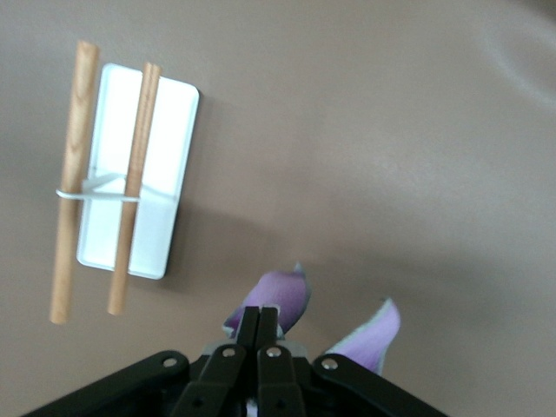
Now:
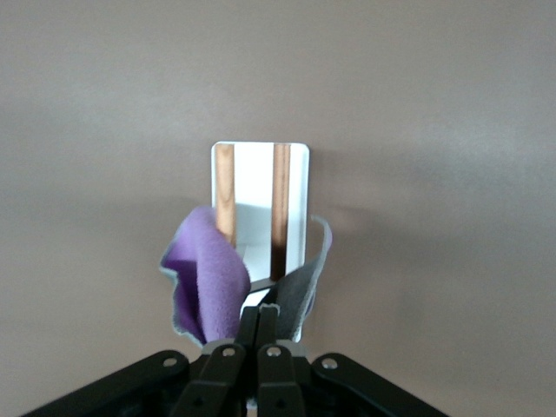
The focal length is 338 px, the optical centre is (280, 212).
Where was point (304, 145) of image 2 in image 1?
[195, 88]
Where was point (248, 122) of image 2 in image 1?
[146, 53]
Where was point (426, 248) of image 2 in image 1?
[294, 210]
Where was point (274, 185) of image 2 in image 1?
[138, 102]
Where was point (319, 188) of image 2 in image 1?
[204, 133]
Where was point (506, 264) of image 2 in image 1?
[360, 238]
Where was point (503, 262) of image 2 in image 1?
[358, 236]
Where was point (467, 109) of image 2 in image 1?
[348, 91]
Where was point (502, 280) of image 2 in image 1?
[355, 252]
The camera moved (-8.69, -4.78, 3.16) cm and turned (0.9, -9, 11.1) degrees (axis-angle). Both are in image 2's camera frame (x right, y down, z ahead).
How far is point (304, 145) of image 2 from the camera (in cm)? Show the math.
Match in image 1: (195, 88)
Lens distortion: small
Corrected for the turn = (195, 88) rotated by (-0.9, 9, -11.1) degrees = (229, 111)
Shift in x = 229 - 304 = -75 px
Pixels from centre = 229 - 280 = -51 px
Depth = (focal length × move right - pixels from centre × move ahead) / shift = (338 × (-8.69) - (-51) × 3.16) / (-75) = (-2937.22 - (-161.16)) / (-75) = -2776.06 / (-75) = 37.0 cm
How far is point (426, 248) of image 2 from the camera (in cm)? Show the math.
Match in image 1: (294, 210)
Lens distortion: small
Corrected for the turn = (294, 210) rotated by (-0.9, 9, -11.1) degrees = (347, 207)
Shift in x = 347 - 426 = -79 px
Pixels from centre = 347 - 280 = 67 px
Depth = (focal length × move right - pixels from centre × move ahead) / shift = (338 × (-8.69) - 67 × 3.16) / (-79) = (-2937.22 - 211.72) / (-79) = -3148.94 / (-79) = 39.9 cm
